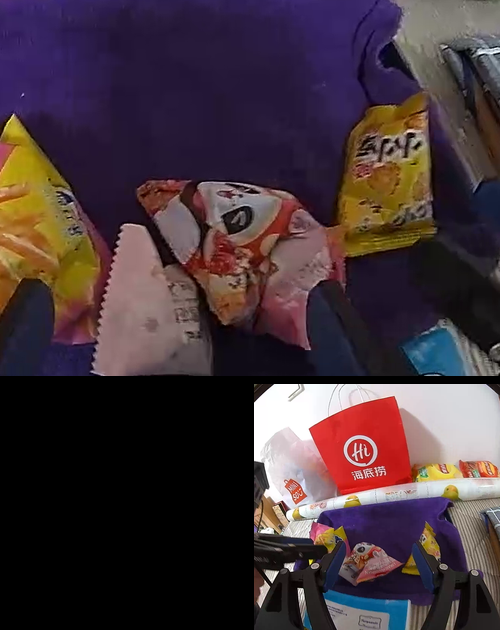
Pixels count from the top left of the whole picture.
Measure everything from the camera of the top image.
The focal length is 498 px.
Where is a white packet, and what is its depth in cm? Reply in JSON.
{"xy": [153, 316], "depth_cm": 16.0}
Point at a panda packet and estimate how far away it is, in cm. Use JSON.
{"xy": [238, 239], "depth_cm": 19.4}
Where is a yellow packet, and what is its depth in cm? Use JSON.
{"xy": [387, 191], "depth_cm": 23.6}
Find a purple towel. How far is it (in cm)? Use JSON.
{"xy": [109, 85], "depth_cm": 24.4}
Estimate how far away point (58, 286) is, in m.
0.151
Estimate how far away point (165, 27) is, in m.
0.256
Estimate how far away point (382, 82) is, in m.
0.287
